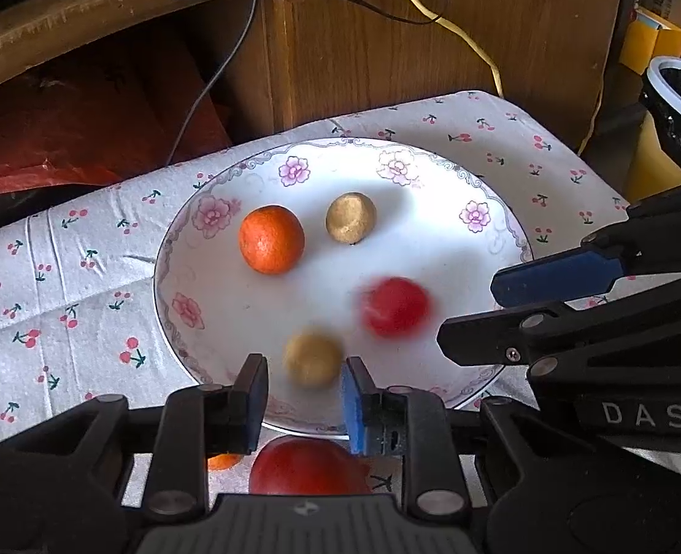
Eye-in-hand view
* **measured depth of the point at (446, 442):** 8 cm
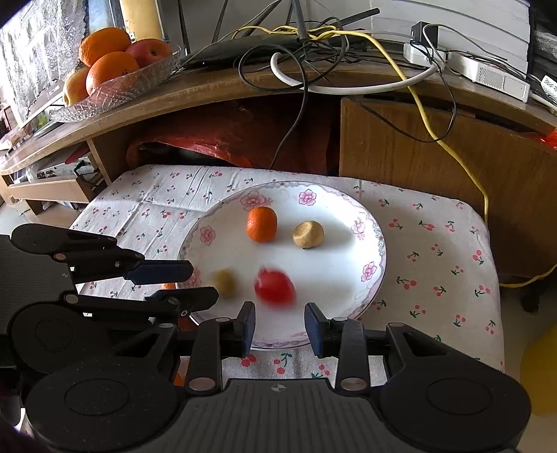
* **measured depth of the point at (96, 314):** 10 cm
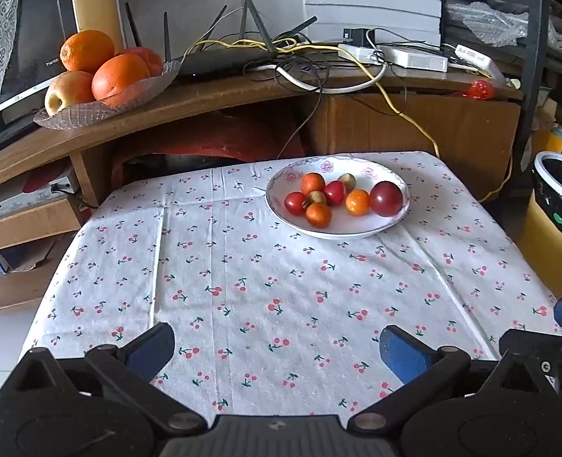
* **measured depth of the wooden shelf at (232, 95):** 41 cm
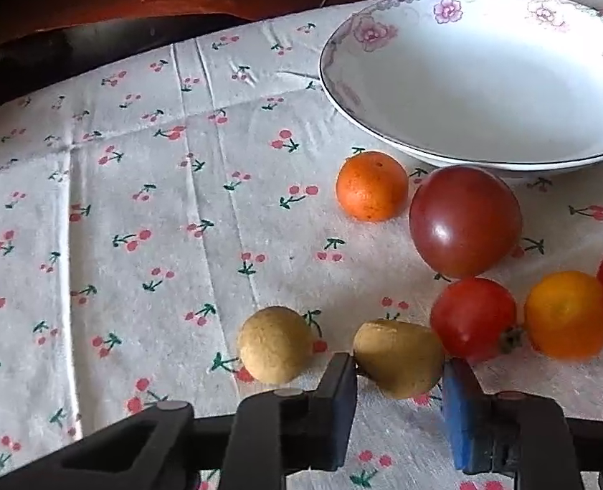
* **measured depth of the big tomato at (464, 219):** 18 cm
